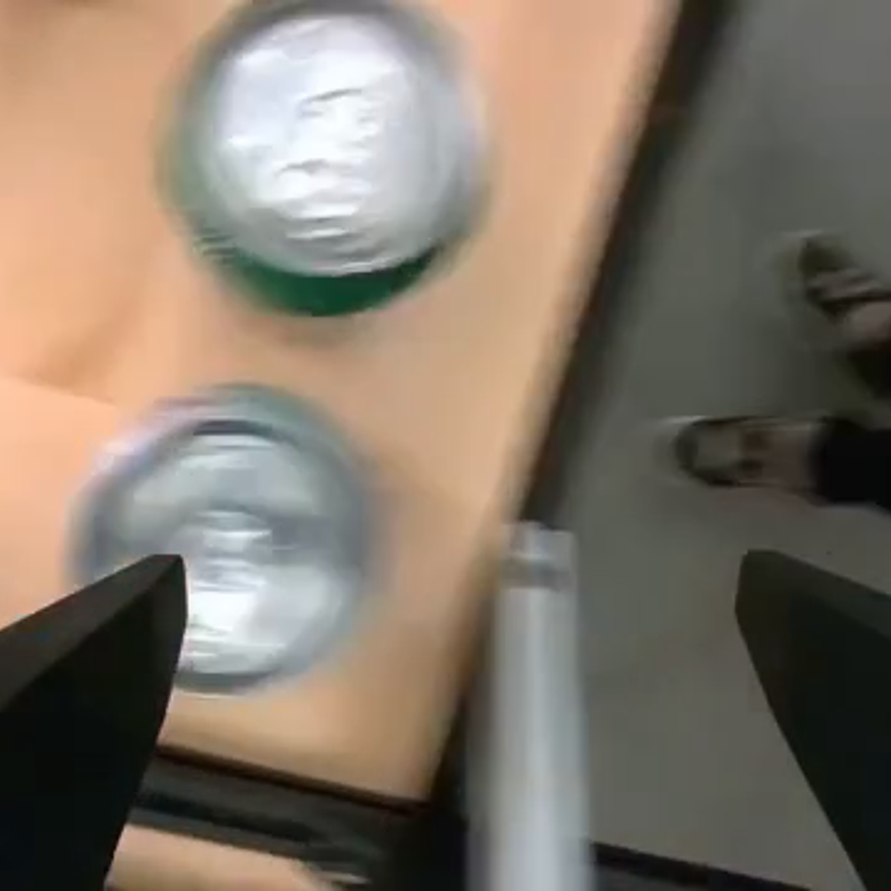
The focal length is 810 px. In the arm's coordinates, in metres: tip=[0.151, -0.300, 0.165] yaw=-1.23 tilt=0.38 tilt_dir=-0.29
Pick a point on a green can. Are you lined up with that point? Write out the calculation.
Green can: pixel (322, 149)
Spot straight below the gripper: (314, 485)
Offset right in the picture ~ -0.013 m
Offset up in the picture ~ 0.075 m
Picture right, in the arm's axes = (cos(yaw), sin(yaw)) = (cos(-1.23), sin(-1.23)) = (0.334, -0.942)
Picture up, in the arm's axes = (-sin(yaw), cos(yaw)) = (0.942, 0.334)
Move = offset right * picture right + offset up * picture up = -0.013 * (0.334, -0.942) + 0.075 * (0.942, 0.334) = (0.066, 0.037) m
New position = tip + move = (0.151, -0.300) + (0.066, 0.037) = (0.217, -0.263) m
Length of the move = sqrt(0.066**2 + 0.037**2) = 0.076 m
Lined up (within 0.02 m)? 0.076 >= 0.02, so no
